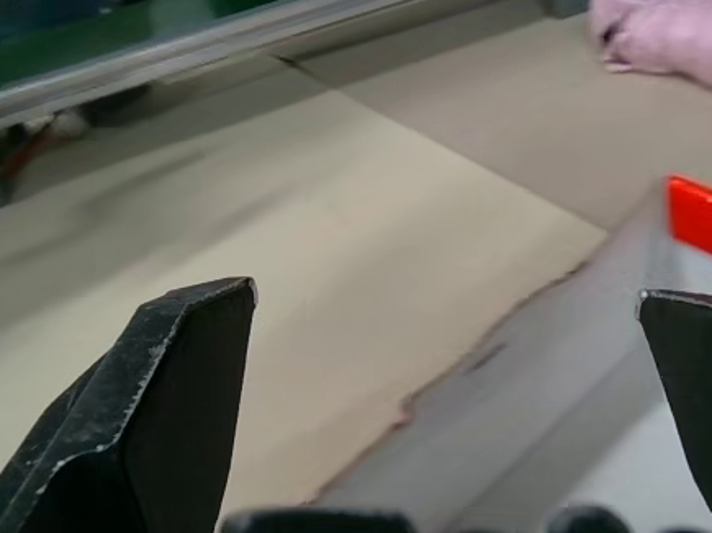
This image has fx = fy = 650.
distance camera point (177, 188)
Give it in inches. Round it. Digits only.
16
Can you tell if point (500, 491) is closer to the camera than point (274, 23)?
Yes
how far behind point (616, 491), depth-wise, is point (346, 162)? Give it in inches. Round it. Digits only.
8
